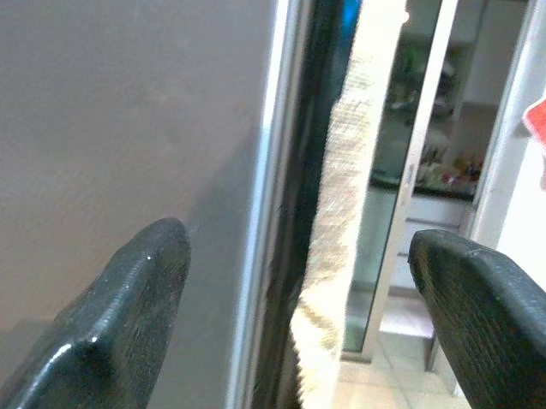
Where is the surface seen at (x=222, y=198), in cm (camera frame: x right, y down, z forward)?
(-1.9, -0.2, 13.1)

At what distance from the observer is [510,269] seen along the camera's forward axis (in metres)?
0.068

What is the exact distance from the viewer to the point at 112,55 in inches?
4.58

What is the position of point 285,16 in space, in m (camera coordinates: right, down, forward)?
(0.004, -0.062, 0.115)

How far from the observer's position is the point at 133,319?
0.064m

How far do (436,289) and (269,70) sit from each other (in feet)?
0.281

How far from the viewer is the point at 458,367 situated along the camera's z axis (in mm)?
75

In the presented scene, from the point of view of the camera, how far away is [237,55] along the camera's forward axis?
0.115 m

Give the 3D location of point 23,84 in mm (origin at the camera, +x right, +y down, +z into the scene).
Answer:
(-86, -42, 120)

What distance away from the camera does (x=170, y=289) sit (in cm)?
8.3

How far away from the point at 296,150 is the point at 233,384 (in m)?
0.105

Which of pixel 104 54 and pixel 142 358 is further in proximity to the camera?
pixel 104 54

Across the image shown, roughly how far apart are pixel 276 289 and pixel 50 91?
0.356 feet

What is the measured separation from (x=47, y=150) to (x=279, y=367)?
0.123 meters

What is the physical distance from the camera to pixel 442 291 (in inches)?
3.26

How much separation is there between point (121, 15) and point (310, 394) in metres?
0.158

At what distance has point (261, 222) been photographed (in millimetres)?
132

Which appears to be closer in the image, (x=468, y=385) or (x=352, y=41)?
(x=468, y=385)

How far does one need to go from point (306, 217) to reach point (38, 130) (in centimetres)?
10.2

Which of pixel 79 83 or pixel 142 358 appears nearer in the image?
pixel 142 358

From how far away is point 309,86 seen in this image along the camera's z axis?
4.73 inches
